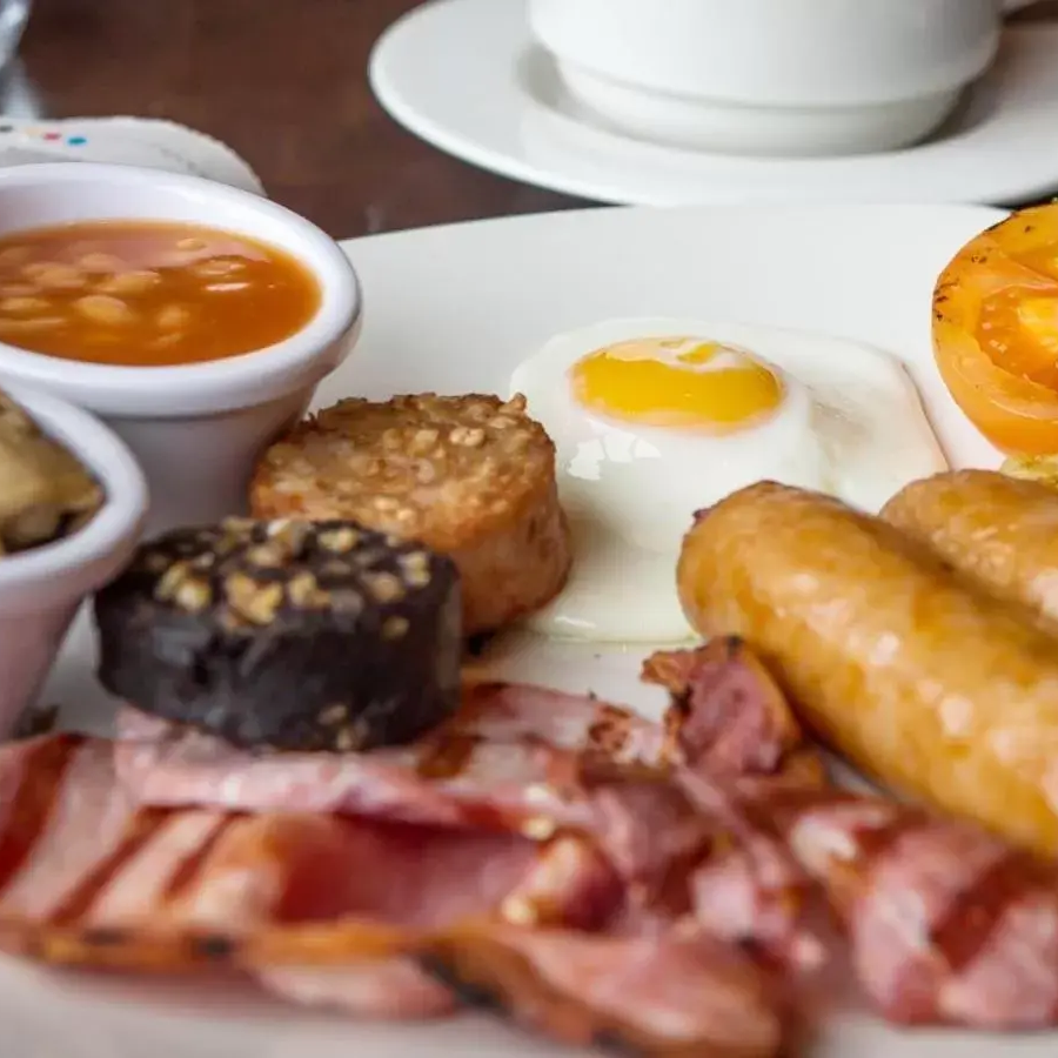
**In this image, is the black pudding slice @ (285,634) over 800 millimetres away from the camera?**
no

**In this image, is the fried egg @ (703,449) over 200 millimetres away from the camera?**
yes

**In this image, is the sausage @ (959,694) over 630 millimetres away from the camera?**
no

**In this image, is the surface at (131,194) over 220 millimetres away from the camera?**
yes

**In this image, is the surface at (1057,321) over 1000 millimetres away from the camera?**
no

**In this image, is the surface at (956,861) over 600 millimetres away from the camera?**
no

